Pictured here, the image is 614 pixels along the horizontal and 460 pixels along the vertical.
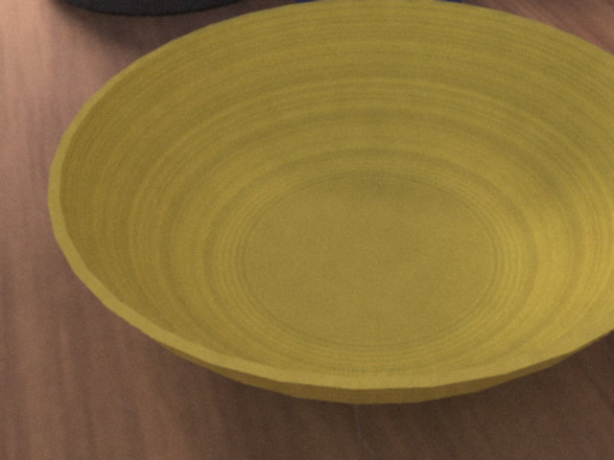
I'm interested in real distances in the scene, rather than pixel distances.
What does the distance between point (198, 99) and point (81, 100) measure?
82 millimetres

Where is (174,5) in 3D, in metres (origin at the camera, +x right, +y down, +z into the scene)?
(-0.061, -0.103, 0.385)

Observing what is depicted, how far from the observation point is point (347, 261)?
25.4 cm

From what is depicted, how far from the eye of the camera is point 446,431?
8.30 inches

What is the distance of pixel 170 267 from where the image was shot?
24.1cm

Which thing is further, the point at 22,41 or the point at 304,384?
the point at 22,41

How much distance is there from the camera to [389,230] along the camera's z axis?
0.264 metres

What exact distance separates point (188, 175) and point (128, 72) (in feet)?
0.122

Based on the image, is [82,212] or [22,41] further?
[22,41]

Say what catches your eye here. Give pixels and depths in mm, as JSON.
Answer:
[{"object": "bowl", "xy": [351, 197], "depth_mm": 277}]

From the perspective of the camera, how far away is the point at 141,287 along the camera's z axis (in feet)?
0.723

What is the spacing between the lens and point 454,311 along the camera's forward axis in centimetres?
23.6

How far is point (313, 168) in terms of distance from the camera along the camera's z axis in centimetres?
28.9

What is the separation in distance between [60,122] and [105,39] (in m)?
0.067

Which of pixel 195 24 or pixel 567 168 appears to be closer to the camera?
pixel 567 168

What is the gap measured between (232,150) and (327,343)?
0.277ft

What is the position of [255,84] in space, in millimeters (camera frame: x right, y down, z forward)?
(-18, -50, 290)

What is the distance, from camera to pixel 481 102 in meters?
0.284
